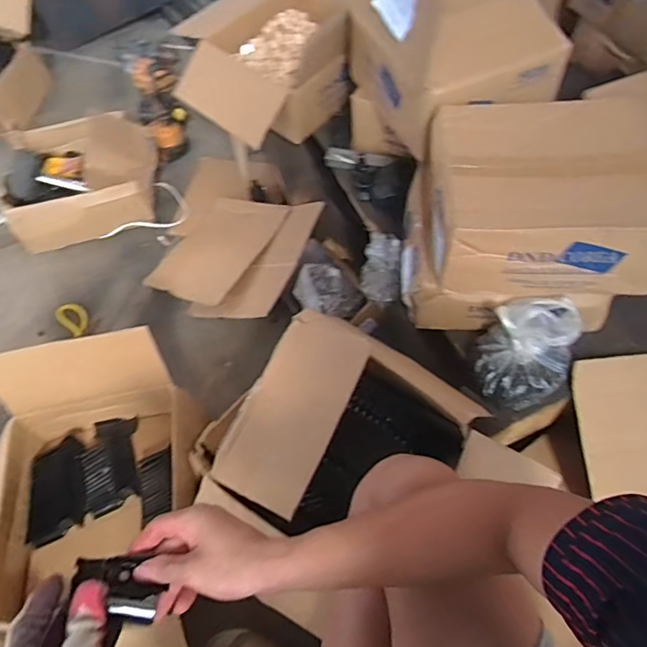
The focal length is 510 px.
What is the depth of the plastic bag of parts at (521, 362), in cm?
76.3
